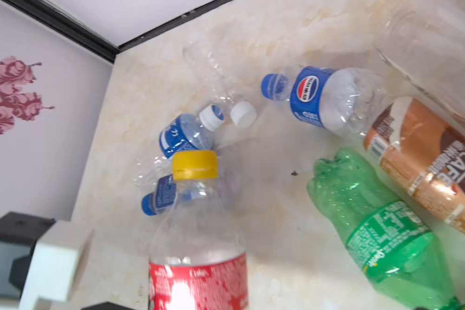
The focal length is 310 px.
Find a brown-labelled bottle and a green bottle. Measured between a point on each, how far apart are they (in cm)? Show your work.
Brown-labelled bottle: at (449, 174), depth ≈ 22.0 cm
Green bottle: at (386, 236), depth ≈ 22.9 cm
Offset in the image plane ≈ 6.0 cm
Depth offset = 22.9 - 22.0 = 0.9 cm
Distance = √(offset in the image plane² + depth offset²) = √(6.0² + 0.9²) = 6.1 cm
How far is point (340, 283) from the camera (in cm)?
29.8
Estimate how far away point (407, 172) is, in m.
0.239
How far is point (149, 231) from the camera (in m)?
0.495
